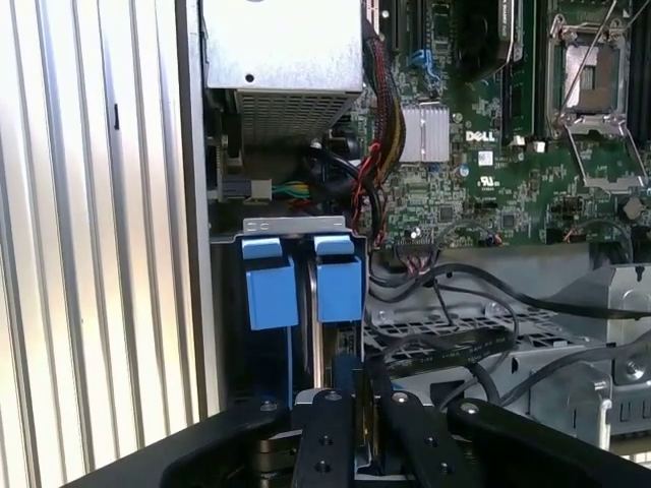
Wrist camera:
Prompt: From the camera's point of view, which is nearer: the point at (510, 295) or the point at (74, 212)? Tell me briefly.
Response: The point at (74, 212), I think.

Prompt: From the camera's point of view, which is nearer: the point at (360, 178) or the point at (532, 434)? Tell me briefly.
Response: The point at (532, 434), I think.

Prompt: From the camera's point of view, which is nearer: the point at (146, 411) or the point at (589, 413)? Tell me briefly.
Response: The point at (589, 413), I think.

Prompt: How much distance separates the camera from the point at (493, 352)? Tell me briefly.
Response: Around 10.5 inches.

